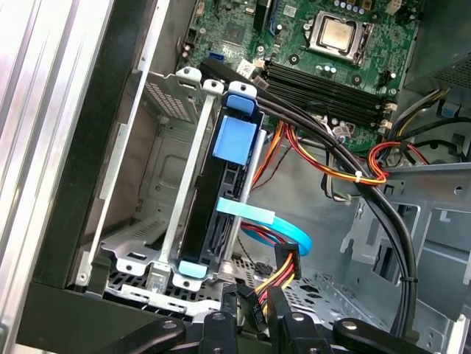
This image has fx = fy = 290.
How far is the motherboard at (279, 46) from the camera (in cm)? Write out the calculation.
Actual span ≈ 24.9 cm
Edge pixels: (192, 22), (402, 80)
Span in the image = √((402 − 192)² + (80 − 22)²) = 218 px
Distance = focal length × actual span ÷ span in the image = 290 × 24.9 ÷ 218 = 33.1 cm
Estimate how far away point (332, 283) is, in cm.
34.2
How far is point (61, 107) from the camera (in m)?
0.328
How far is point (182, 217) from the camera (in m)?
0.184
